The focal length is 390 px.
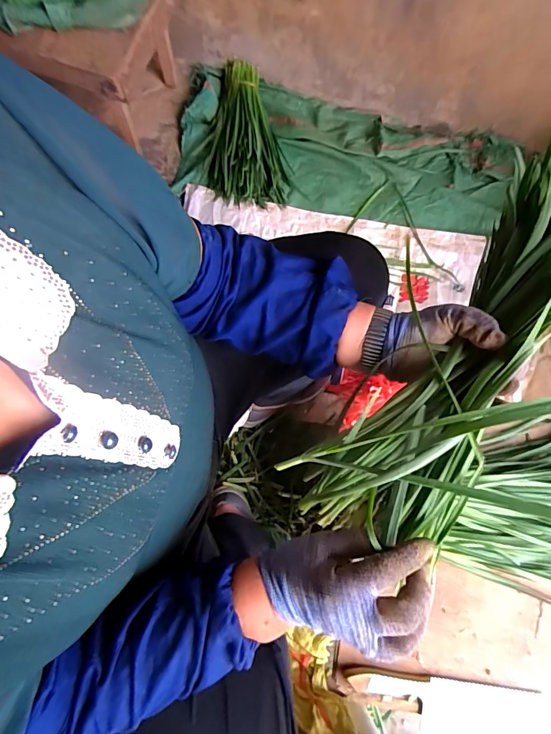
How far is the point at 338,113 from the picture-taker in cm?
111.5

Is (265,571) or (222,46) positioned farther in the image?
(222,46)

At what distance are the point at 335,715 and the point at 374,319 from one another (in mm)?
632

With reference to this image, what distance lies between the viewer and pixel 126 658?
0.320m

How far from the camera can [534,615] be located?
58.3 centimetres

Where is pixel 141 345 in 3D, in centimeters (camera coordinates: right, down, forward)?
(-9.8, -1.6, 29.0)

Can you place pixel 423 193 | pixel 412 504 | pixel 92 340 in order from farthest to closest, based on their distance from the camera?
pixel 423 193
pixel 412 504
pixel 92 340

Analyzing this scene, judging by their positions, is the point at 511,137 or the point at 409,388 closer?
the point at 409,388

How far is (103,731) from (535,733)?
0.906m

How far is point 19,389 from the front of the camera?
242 millimetres

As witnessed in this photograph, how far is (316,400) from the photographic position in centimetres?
91.6

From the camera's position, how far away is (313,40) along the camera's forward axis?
98.3 centimetres

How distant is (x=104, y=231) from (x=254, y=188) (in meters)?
0.880

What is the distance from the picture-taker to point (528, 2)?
0.777 metres

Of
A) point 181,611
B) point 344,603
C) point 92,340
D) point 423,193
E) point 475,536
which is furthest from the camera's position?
point 423,193

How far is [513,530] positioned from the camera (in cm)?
57.4

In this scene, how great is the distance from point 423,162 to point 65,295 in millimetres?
1107

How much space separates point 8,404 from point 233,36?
1197 mm

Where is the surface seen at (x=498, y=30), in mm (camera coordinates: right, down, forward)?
(474, -717, 838)

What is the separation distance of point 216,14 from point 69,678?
1312 mm

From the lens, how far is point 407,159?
42.00 inches

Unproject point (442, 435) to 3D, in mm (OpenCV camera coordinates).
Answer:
(142, 58, 334)

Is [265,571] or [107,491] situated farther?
[265,571]
